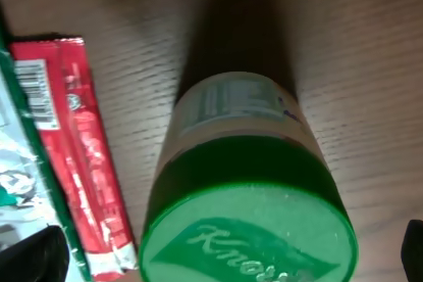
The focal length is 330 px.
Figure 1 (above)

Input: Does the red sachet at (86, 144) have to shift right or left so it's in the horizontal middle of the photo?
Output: right
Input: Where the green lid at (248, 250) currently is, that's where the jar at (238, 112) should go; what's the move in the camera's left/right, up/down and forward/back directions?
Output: 0.1 inches to the right, 1.6 inches down, 0.8 inches back
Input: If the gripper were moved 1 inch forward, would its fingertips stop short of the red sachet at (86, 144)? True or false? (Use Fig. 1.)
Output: true
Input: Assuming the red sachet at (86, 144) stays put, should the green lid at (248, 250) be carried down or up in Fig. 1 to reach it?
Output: up
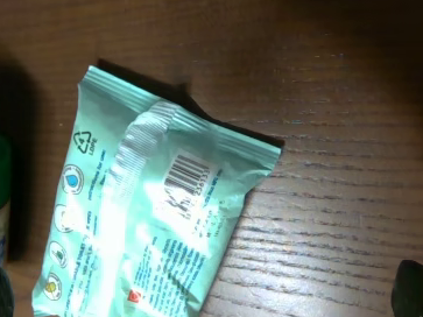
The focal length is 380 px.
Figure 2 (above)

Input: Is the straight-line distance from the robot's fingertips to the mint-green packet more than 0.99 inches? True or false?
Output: true
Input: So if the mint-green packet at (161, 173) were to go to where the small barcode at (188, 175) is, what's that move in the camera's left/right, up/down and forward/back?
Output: 0.4 inches to the right, 0.0 inches down, 0.1 inches back
